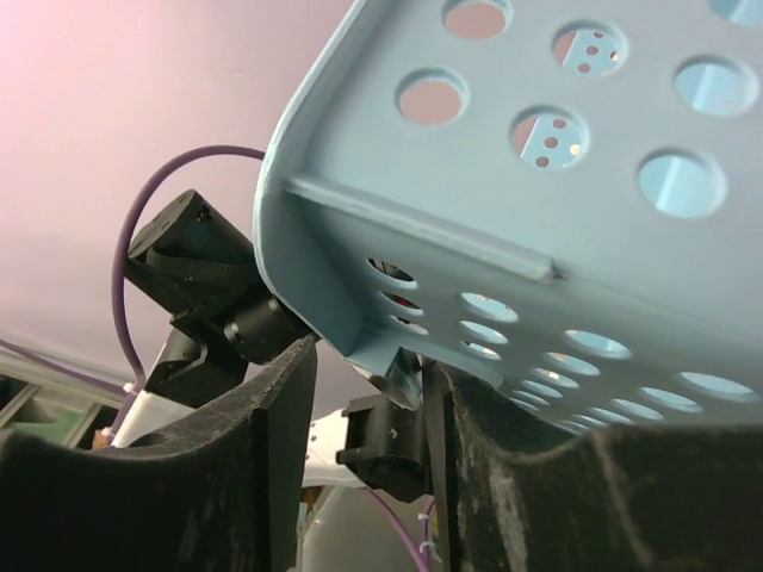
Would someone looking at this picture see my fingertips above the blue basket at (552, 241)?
No.
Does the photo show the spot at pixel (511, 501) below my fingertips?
Yes.
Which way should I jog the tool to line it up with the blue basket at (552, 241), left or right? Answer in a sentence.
Relative to the gripper, the blue basket at (552, 241) is on the right.
